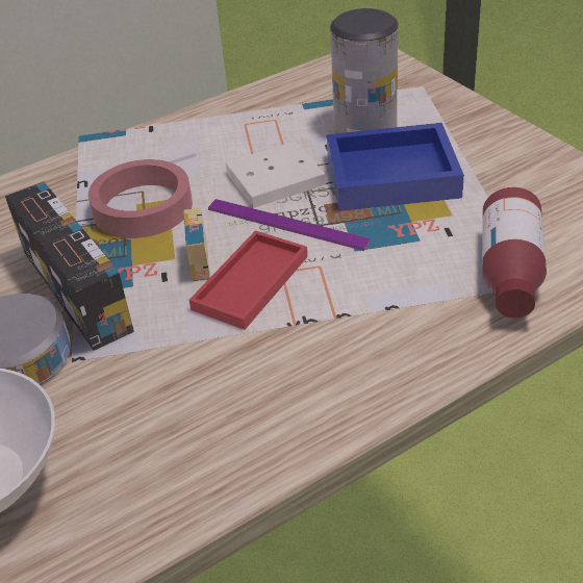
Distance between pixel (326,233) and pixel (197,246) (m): 0.126 m
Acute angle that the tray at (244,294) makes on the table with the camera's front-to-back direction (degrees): 34°
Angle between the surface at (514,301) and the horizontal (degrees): 90°
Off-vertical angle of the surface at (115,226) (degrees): 0°
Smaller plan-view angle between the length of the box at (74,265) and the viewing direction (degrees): 30°
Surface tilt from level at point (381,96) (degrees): 90°
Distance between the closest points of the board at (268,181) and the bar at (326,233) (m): 0.004 m
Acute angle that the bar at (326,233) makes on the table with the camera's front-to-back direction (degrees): 59°
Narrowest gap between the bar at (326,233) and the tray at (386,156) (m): 0.031 m
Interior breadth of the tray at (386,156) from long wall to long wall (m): 0.078 m
